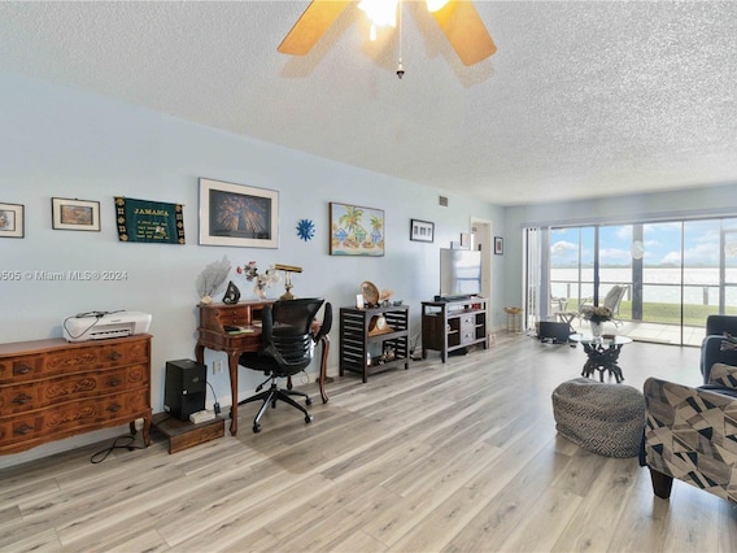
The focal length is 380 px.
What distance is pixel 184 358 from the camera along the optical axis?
3079 millimetres

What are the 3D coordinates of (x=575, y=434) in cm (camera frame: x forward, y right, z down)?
(258, 144, 110)

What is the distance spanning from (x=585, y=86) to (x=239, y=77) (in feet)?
7.30

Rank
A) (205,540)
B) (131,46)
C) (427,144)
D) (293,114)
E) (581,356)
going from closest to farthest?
(205,540) < (131,46) < (293,114) < (427,144) < (581,356)

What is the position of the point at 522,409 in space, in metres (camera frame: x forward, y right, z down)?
(3.24, 1.34, 1.16)

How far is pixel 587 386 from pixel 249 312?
270 cm

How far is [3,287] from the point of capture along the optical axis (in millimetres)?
2361

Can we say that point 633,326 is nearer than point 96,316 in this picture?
No

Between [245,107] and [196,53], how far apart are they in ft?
2.28

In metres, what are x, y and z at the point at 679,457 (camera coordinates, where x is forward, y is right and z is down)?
(1.84, 1.55, 0.90)

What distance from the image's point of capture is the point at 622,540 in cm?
166

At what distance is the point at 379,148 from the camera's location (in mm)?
3754

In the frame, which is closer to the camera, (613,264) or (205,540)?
(205,540)

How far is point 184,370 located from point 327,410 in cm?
120

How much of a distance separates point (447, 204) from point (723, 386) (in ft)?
13.6

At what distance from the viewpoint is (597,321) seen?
395 centimetres

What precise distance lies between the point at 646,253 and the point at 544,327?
2.34m

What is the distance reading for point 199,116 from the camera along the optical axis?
9.81 feet

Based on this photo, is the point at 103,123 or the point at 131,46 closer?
the point at 131,46

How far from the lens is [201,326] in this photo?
3137 millimetres

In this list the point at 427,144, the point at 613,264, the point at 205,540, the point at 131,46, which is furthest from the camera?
the point at 613,264

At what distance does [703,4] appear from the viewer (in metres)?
1.65

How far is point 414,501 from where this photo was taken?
1984 mm
